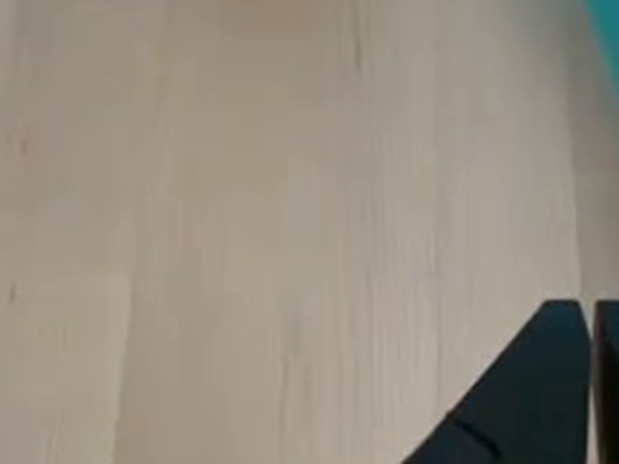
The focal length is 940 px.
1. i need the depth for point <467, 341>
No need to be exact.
Somewhere near 288 mm.
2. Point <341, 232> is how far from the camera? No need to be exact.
Maybe 304 mm.
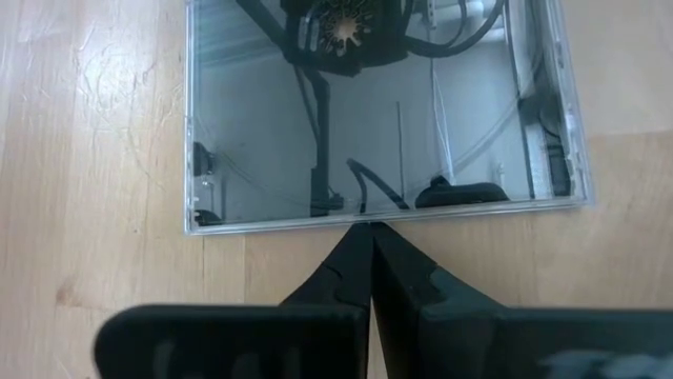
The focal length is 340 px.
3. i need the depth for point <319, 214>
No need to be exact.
Somewhere near 108 mm.
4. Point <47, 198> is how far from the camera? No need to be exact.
Maybe 148 mm.
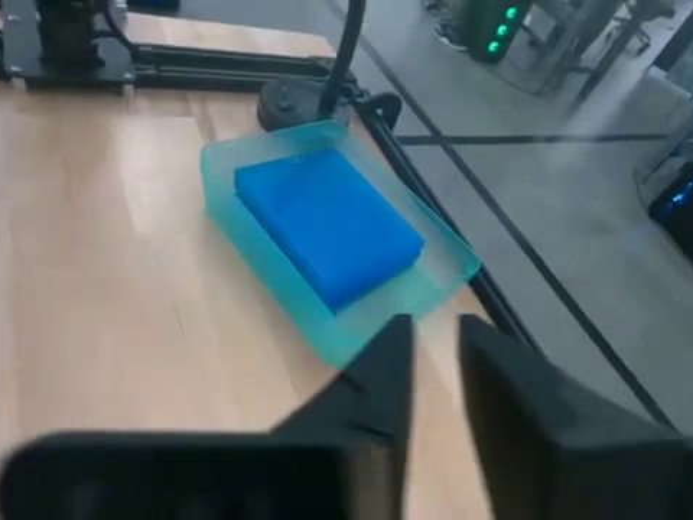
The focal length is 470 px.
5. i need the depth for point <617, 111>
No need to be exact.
Somewhere near 3624 mm.
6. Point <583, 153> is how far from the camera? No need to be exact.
Maybe 2985 mm.
